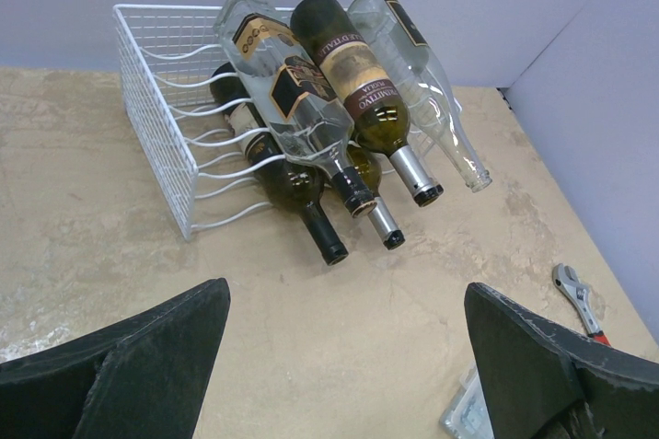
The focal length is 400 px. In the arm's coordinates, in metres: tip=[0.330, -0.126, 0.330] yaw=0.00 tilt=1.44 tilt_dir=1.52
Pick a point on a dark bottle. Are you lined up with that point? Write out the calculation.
Dark bottle: at (394, 241)
Where the gripper would land, going straight down: (232, 411)
Error right in the image ≈ 0.161 m
Error up in the image ≈ 0.206 m
Image right, in the arm's axes = (cos(yaw), sin(yaw)) = (cos(0.00), sin(0.00)) = (1.000, 0.000)
Image up, in the arm's axes = (-sin(yaw), cos(yaw)) = (0.000, 1.000)
Move = error right × image right + error up × image up = 0.161 × (1.000, 0.000) + 0.206 × (0.000, 1.000) = (0.161, 0.206) m
New position = tip + move = (0.330, -0.126) + (0.161, 0.206) = (0.491, 0.080) m
Distance to move = √(0.161² + 0.206²) = 0.261 m
Lined up (within 0.02 m)? 0.261 ≥ 0.02, so no
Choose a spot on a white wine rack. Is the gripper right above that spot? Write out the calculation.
White wine rack: at (172, 55)
Where the gripper would land, going straight down: (232, 411)
Error right in the image ≈ -0.146 m
Error up in the image ≈ 0.352 m
Image right, in the arm's axes = (cos(yaw), sin(yaw)) = (cos(0.00), sin(0.00)) = (1.000, 0.000)
Image up, in the arm's axes = (-sin(yaw), cos(yaw)) = (0.000, 1.000)
Move = error right × image right + error up × image up = -0.146 × (1.000, 0.000) + 0.352 × (0.000, 1.000) = (-0.146, 0.352) m
New position = tip + move = (0.330, -0.126) + (-0.146, 0.352) = (0.184, 0.226) m
Distance to move = √((-0.146)² + 0.352²) = 0.381 m
Lined up (within 0.02 m)? 0.381 ≥ 0.02, so no
